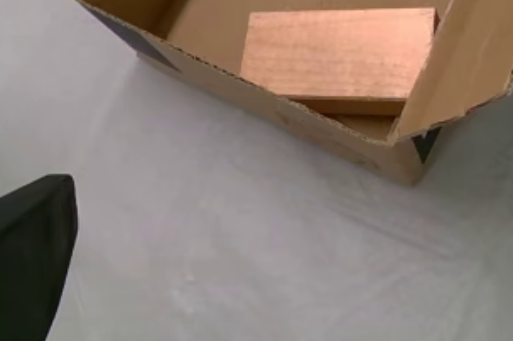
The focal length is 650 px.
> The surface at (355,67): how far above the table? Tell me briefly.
It's 4.3 centimetres up.
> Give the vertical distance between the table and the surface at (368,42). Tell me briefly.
It's 4.4 centimetres up.
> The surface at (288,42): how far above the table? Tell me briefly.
Its height is 4.1 centimetres.
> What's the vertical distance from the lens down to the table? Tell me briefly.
The camera is at 42.1 centimetres.
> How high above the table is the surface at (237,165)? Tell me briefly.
It's 0.0 centimetres up.
